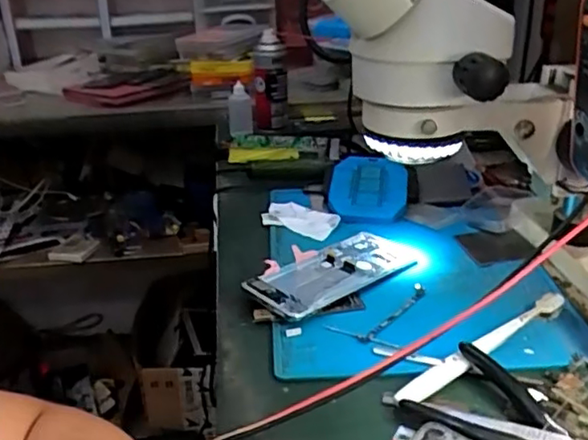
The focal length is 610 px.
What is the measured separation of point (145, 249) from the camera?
1.115 metres

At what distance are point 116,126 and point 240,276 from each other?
587 millimetres

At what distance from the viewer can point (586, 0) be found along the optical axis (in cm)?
38.3

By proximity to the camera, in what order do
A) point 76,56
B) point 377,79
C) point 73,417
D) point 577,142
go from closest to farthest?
point 73,417 < point 577,142 < point 377,79 < point 76,56

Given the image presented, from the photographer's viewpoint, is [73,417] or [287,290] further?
[287,290]

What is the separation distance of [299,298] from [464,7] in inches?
10.18

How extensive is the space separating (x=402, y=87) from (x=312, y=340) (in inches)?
8.23

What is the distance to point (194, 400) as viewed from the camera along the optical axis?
4.375 ft

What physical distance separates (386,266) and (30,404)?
1.089 feet

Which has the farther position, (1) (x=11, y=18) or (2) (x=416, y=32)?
(1) (x=11, y=18)

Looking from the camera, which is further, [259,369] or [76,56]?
[76,56]

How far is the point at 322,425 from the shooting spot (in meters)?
0.402

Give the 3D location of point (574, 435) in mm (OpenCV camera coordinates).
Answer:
(174, 133, 379)

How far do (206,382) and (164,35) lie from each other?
0.725 m

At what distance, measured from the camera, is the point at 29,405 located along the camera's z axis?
36.1 cm

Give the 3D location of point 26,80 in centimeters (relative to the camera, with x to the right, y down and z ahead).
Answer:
(-48.6, -25.3, 111.3)

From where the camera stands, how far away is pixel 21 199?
4.002 feet

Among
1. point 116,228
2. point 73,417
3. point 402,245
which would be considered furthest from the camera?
point 116,228

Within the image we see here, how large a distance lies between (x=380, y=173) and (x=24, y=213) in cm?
80.2

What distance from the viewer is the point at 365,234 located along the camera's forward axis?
0.627 metres

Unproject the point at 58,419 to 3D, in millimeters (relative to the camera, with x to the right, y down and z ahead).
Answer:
(-135, 114, 350)

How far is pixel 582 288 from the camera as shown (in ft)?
1.786

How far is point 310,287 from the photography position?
53.3 cm
